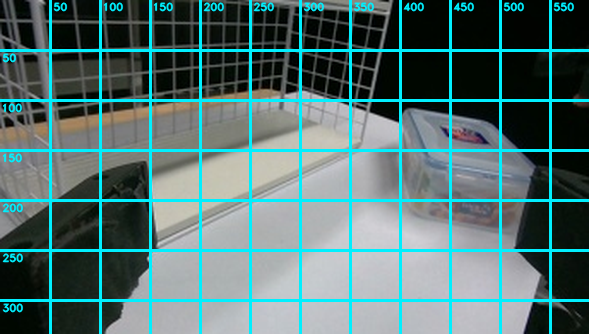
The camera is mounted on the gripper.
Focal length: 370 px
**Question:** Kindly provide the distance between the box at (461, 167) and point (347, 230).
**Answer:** 125 millimeters

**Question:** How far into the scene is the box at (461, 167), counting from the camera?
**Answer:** 350 millimeters

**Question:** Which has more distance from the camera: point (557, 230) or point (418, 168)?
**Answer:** Point (418, 168)

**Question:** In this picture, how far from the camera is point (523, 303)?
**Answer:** 288 millimeters

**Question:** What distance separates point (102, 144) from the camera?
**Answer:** 430 millimeters

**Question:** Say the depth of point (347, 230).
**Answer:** 352 millimeters

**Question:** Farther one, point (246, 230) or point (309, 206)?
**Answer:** Point (309, 206)

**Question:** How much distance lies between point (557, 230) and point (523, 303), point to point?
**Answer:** 258 millimeters

